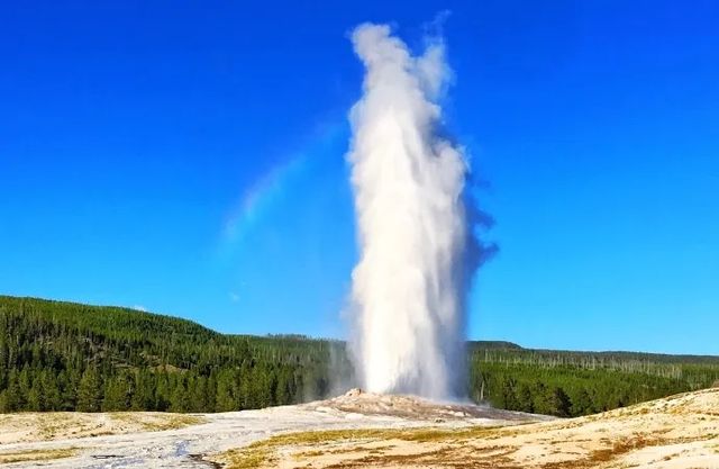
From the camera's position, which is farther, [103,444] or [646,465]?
[103,444]

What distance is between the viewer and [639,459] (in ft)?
139

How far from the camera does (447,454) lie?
5159cm

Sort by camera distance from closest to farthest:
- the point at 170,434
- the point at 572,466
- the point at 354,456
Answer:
the point at 572,466 < the point at 354,456 < the point at 170,434

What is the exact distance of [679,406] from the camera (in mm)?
62938

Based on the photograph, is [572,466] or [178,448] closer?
[572,466]

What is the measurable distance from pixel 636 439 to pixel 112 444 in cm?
4180

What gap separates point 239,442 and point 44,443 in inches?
694

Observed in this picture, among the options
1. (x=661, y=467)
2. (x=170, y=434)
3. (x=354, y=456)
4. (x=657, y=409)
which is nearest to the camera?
(x=661, y=467)

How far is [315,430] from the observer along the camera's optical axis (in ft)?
260

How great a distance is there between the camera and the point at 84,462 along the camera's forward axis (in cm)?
5641

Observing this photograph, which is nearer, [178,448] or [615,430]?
[615,430]

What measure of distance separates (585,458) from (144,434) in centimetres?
4641

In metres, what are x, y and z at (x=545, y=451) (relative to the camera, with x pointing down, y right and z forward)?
(12.56, 10.77, 49.06)

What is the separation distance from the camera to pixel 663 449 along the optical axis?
4438cm

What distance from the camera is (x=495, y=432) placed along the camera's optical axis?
63.8 m

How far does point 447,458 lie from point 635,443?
11.0 metres

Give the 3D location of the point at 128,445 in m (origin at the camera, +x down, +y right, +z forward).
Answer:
(17.00, -18.58, 68.19)

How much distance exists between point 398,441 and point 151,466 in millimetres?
17685

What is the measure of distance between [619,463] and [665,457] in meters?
2.19

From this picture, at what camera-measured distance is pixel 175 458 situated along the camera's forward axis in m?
58.9

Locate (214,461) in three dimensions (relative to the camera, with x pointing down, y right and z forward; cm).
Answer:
(1516, -972, 5659)

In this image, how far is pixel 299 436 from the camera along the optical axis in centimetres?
7256
